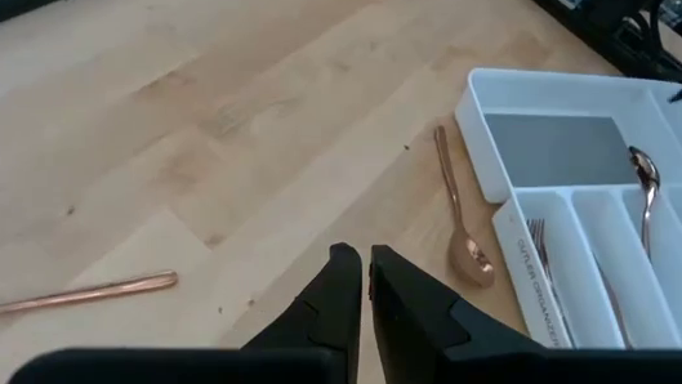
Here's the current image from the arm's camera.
Can you tell how far the fork near column 38, row 302 is from the camera?
a: 24.6 cm
b: 12.1 cm
a
How far back from the lens is the spoon near column 460, row 218?
a: 37.3 cm
b: 78.2 cm
a
Tell me which of the spot at column 467, row 241 and the spot at column 380, row 21 is more distant from the lens.
a: the spot at column 467, row 241
b: the spot at column 380, row 21
b
